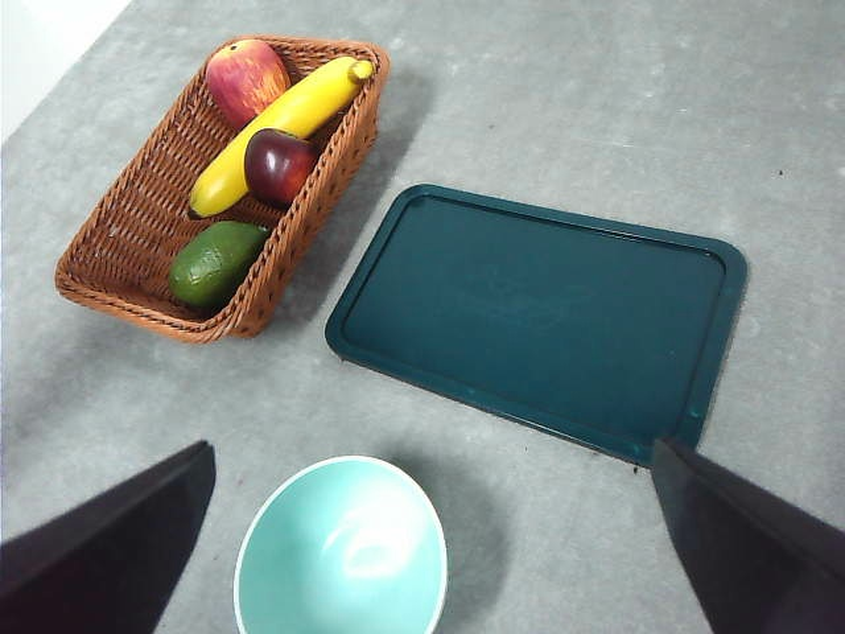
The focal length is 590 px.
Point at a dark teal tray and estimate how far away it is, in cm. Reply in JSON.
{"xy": [535, 318], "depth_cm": 41.5}
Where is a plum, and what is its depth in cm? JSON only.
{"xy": [279, 164], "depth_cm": 46.4}
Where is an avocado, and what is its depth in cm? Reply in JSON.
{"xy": [214, 262], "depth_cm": 44.3}
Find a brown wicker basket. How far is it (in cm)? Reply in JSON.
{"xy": [112, 258], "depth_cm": 50.6}
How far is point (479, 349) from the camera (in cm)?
41.5
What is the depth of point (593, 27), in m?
0.540
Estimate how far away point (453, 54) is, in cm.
57.2
